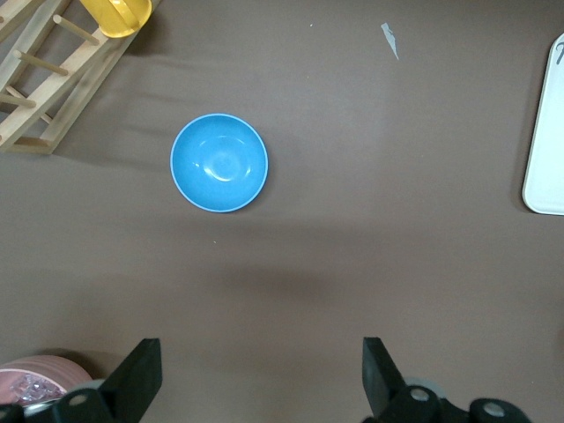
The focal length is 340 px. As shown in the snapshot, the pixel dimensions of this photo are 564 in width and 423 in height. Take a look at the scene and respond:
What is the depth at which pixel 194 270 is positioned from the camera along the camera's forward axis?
551 millimetres

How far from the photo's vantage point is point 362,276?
548 mm

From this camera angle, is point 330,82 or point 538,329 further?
point 538,329

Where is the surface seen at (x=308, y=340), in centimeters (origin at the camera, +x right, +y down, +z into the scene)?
(4.0, 20.8, 56.5)

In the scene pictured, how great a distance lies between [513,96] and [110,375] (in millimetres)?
601

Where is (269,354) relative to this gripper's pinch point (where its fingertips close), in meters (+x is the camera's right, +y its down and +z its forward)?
(-0.016, 0.171, 0.406)

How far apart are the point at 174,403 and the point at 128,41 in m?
0.585

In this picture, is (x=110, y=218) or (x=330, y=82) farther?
(x=110, y=218)

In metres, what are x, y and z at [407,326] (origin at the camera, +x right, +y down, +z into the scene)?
(0.202, 0.183, 0.559)

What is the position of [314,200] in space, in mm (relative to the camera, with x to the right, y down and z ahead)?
(45, -23, 532)

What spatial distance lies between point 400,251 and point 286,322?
21.7cm

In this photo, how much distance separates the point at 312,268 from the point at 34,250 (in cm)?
45.2

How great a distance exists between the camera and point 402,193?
0.527m

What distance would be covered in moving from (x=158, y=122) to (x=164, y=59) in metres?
0.092

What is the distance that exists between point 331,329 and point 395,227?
195mm

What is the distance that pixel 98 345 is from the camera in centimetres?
57.4

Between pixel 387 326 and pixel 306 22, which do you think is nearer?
pixel 306 22

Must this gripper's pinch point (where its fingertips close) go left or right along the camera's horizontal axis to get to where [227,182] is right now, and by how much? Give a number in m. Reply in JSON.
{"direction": "left", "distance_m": 0.077}

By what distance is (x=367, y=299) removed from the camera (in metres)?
0.553

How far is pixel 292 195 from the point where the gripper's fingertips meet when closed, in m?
0.379

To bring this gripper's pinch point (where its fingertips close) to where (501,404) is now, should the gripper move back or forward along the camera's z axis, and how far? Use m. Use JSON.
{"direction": "back", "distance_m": 0.070}

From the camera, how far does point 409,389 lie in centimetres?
10.7

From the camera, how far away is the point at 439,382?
573 mm

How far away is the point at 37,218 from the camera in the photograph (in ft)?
1.778

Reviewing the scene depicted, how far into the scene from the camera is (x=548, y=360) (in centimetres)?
56.3
